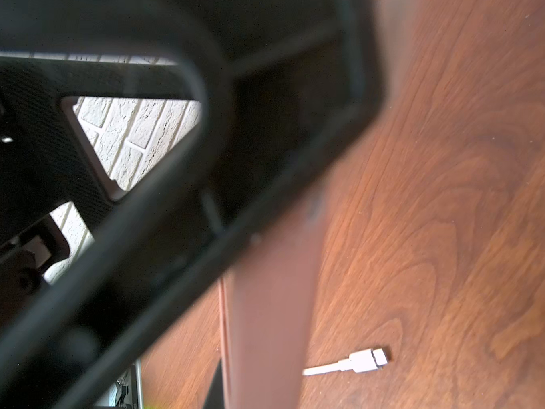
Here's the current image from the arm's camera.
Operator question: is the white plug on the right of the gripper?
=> yes
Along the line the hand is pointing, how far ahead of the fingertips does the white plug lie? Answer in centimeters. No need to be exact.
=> 5 centimetres
